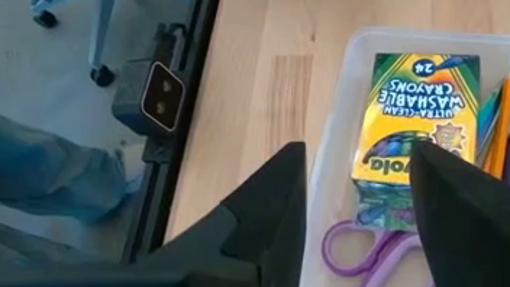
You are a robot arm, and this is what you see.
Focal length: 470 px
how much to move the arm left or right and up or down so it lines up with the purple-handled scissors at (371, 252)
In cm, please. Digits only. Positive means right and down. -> 2.4, 14.5
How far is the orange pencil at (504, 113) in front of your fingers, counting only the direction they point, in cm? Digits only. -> 18.5
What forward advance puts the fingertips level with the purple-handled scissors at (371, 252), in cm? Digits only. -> 14.1
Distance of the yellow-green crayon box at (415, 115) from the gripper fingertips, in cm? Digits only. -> 19.3
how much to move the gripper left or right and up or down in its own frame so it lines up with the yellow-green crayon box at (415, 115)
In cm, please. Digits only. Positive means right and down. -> 5.1, 6.6
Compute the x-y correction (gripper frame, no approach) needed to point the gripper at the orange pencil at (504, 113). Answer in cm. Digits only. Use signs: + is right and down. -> 11.3, 7.0
